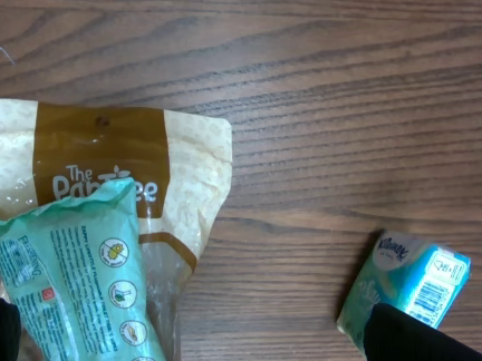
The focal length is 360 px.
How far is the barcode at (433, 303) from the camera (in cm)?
18.0
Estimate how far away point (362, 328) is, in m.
0.22
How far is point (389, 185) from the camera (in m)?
0.24
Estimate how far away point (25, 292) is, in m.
0.17
